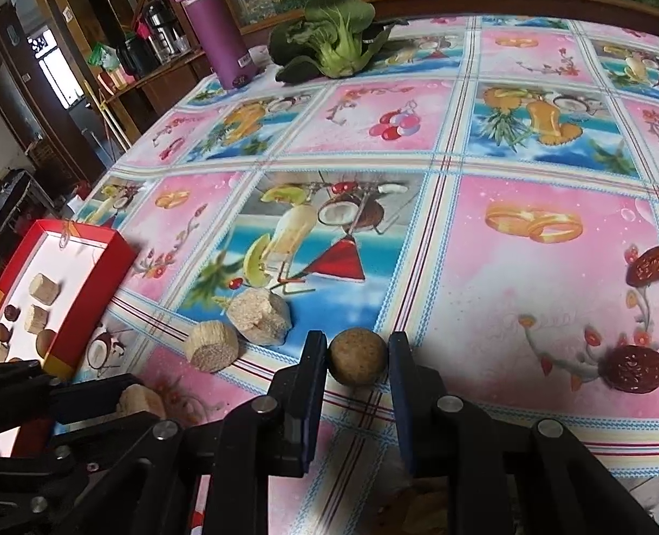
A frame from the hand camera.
- Determine whether the surface at (x=126, y=329) is positioned farther from the camera than the surface at (x=385, y=440). Return JSON.
- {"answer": true}
- Determine whether the surface at (x=340, y=63) is positioned farther from the camera than the surface at (x=334, y=494). Return JSON.
- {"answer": true}
- Determine whether the surface at (x=292, y=83) is positioned farther from the camera than the surface at (x=121, y=395). Return JSON.
- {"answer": true}
- Camera-to-surface at (x=590, y=291) range (centimetres)? Return JSON.
- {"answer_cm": 11.6}
- If you stretched a string from the surface at (x=121, y=395) straight to the surface at (x=334, y=494), how long would it be (centimetres)? Return JSON.
- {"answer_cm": 10.9}
